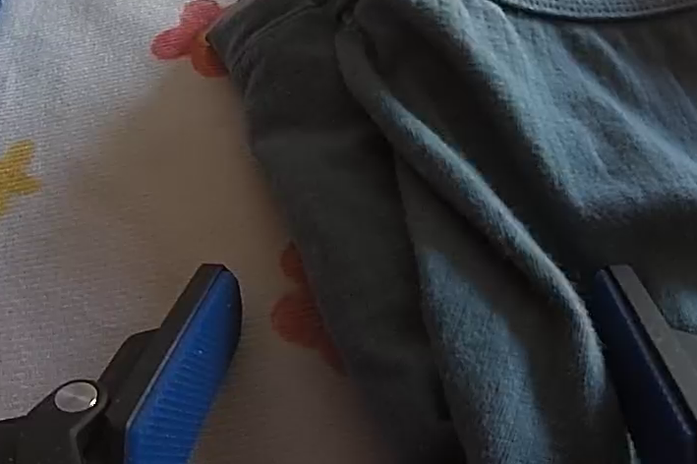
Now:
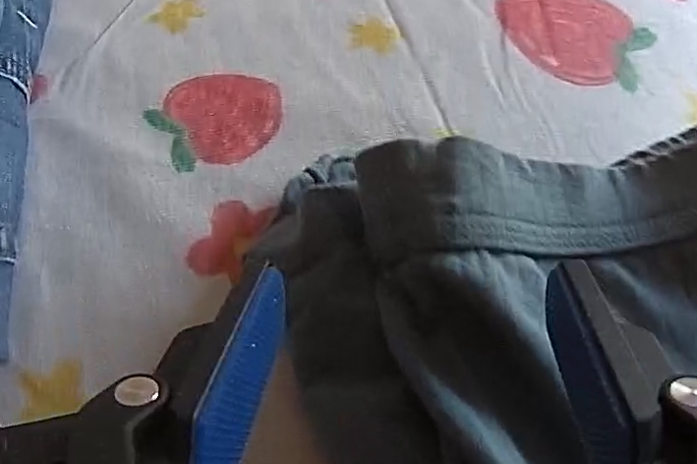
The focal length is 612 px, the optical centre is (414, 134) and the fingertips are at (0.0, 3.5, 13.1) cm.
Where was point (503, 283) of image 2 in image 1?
[463, 17]
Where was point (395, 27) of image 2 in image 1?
out of view
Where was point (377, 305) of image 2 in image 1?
[335, 52]
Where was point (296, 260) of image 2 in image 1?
[254, 16]
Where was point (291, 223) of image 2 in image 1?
out of view
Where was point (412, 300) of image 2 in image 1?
[369, 36]
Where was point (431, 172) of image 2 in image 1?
out of view
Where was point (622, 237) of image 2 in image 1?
[601, 7]
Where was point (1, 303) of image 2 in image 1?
out of view
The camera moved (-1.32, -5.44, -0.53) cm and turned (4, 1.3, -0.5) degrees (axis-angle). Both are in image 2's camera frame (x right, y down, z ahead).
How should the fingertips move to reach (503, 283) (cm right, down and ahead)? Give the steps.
Same point in image 1: (463, 17)
Lens distortion: small
With the camera's turn undone = (463, 17) rotated by (-4, -1.3, 0.5) degrees = (449, 61)
Shift in y = 61 - 283 = -222 px
Pixels from centre = 61 - 134 = -73 px
Depth = (focal length * move down - pixels from centre * move ahead) / shift = (612 * (-5.44) - (-73) * (-0.53)) / (-222) = (-3329.28 - 38.69) / (-222) = -3367.97 / (-222) = 15.2 cm
Right of the camera = (x - centre x) * depth / focal length = (503 - 414) * 15.2 / 612 = 2.2 cm
Down from the camera = (y - centre y) * depth / focal length = (283 - 134) * 15.2 / 612 = 3.7 cm
From the fingertips = (right, down, depth) - fingertips = (2.2, 3.7, 15.2) - (0.0, 3.5, 13.1) = (2.2, 0.2, 2.1) cm
Is that point where the fingertips would close? no
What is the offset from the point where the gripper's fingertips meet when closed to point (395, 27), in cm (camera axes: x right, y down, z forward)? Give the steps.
Same point in image 1: out of view, so can't triangulate
Estimated depth ~ 27.6 cm
Right of the camera = (x - centre x) * depth / focal length = (395 - 414) * 27.6 / 612 = -0.9 cm
Down from the camera = (y - centre y) * depth / focal length = (27 - 134) * 27.6 / 612 = -4.8 cm
From the fingertips = (right, down, depth) - fingertips = (-0.9, -4.8, 27.6) - (0.0, 3.5, 13.1) = (-0.9, -8.3, 14.5) cm
Is that point where the fingertips would close? no
